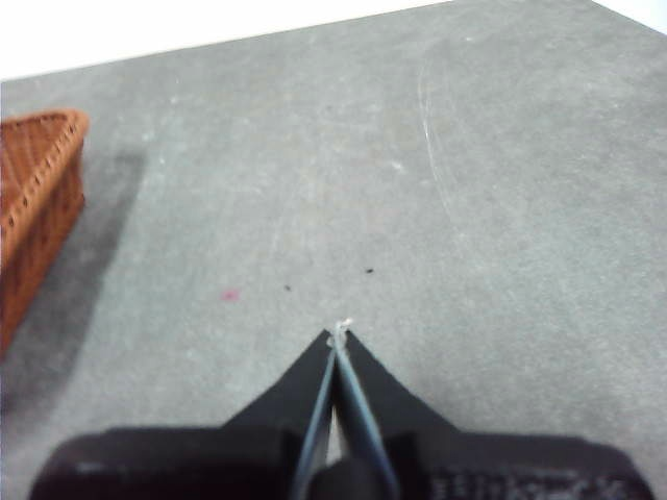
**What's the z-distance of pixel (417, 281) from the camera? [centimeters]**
Pixel (417, 281) sits about 28.4 cm away.

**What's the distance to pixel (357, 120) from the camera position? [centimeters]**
Estimated at 44.6 cm.

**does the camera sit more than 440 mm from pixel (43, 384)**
No

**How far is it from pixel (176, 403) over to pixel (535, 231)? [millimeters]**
My estimate is 236 mm.

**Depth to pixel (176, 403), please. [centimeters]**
Roughly 24.0 cm from the viewpoint.

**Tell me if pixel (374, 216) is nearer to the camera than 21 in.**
Yes

